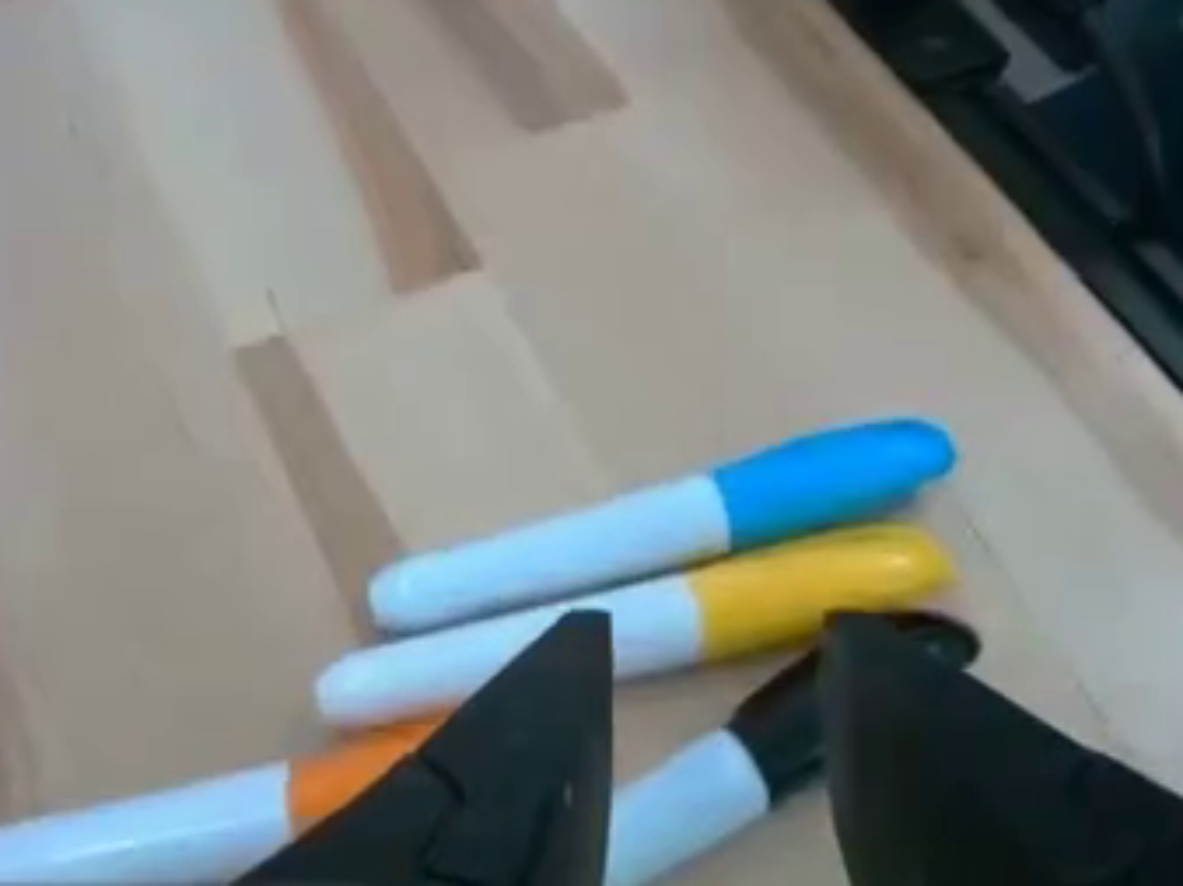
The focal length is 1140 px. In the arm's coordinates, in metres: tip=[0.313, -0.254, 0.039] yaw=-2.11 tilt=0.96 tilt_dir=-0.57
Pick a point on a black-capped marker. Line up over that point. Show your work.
Black-capped marker: pixel (771, 747)
Where the gripper would land: (687, 804)
Error right in the picture ≈ 0.011 m
Error up in the picture ≈ 0.008 m
Picture right, in the arm's axes = (cos(yaw), sin(yaw)) = (cos(-2.11), sin(-2.11)) = (-0.513, -0.858)
Picture up, in the arm's axes = (-sin(yaw), cos(yaw)) = (0.858, -0.513)
Move = error right × picture right + error up × picture up = 0.011 × (-0.513, -0.858) + 0.008 × (0.858, -0.513) = (0.001, -0.014) m
New position = tip + move = (0.313, -0.254) + (0.001, -0.014) = (0.314, -0.268) m
Length of the move = √(0.001² + (-0.014)²) = 0.014 m
Lined up before the move (within 0.02 m)? 0.014 < 0.02, so yes
